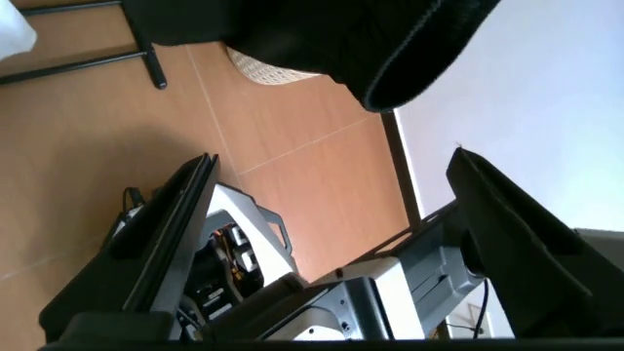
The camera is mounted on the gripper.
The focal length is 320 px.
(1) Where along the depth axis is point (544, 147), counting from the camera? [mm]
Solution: 1098 millimeters
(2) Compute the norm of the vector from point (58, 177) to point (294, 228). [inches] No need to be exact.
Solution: 33 inches
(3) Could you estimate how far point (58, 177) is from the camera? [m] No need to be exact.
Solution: 0.94 meters
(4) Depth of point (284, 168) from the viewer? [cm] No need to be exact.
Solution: 134 centimeters
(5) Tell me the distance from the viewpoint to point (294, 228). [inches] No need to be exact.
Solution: 54 inches
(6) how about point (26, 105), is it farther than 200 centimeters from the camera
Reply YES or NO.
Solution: NO
